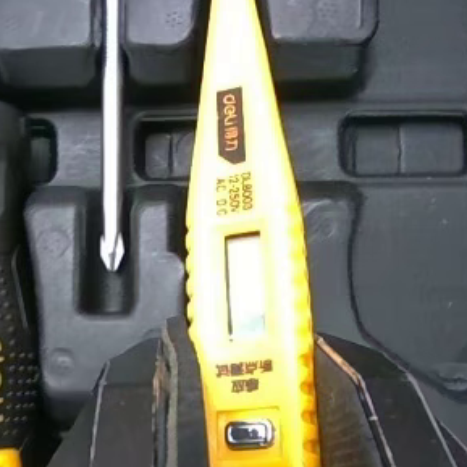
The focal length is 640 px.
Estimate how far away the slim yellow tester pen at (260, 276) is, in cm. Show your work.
True span ≈ 2.0 cm
Endpoints: (184, 282), (308, 273)
Apparent span = √((308 - 184)² + (282 - 273)²) = 124 px
Distance from the camera = focal length × true span / apparent span = 640 × 2.0 / 124 = 10.3 cm
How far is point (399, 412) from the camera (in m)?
0.070
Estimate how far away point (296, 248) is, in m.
0.098
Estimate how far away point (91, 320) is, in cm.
13.0
